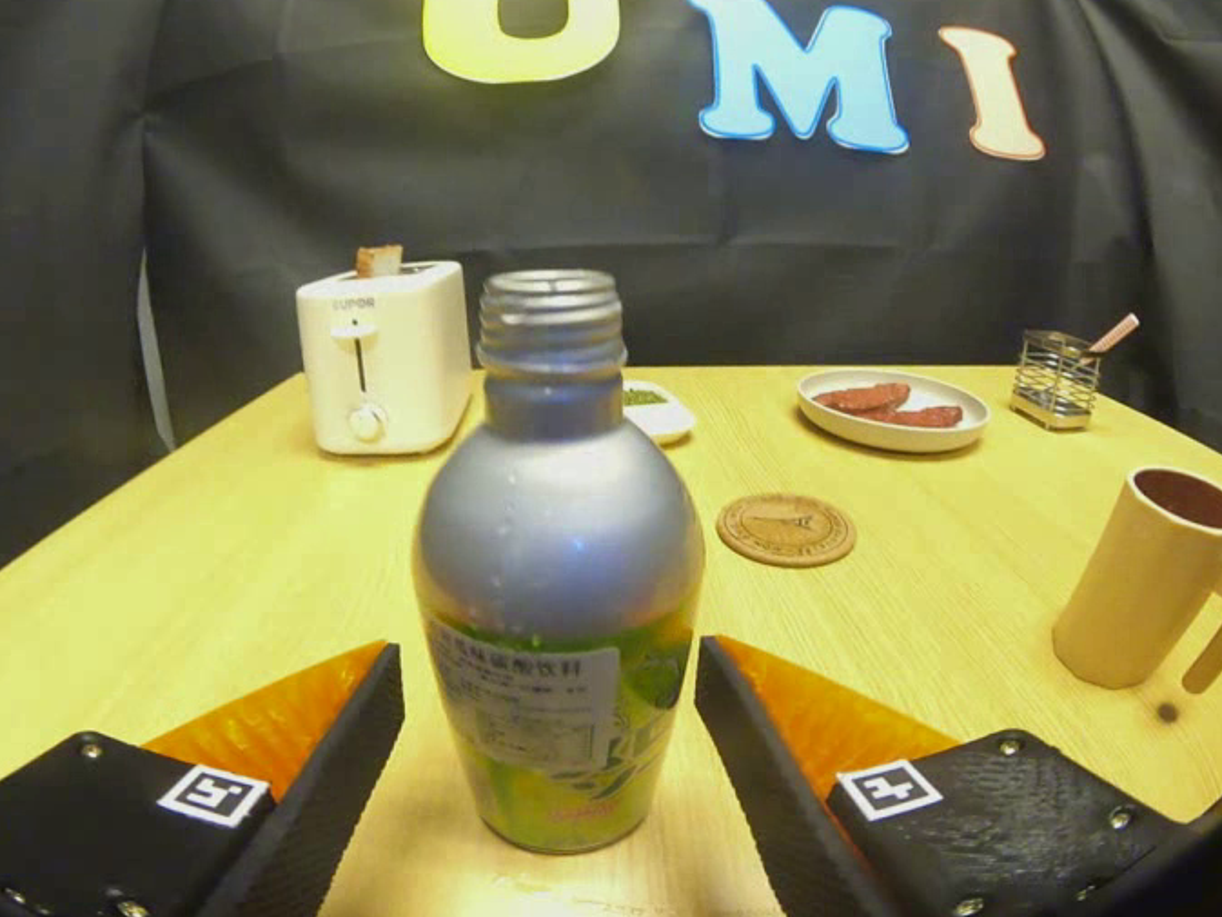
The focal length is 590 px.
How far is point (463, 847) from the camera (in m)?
0.150
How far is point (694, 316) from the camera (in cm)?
76.7
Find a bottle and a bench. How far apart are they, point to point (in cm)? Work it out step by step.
Bottle: pixel (558, 565), depth ≈ 9.9 cm
Bench: pixel (187, 594), depth ≈ 29.1 cm
Offset across the image ≈ 23.5 cm
Depth offset = 29.1 − 9.9 = 19.2 cm
Distance = √(offset across the image² + depth offset²) = √(23.5² + 19.2²) = 30.3 cm
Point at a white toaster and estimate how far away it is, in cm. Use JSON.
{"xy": [380, 360], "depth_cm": 43.0}
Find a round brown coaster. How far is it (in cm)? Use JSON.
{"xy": [783, 532], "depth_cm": 33.4}
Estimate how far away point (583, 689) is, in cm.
10.6
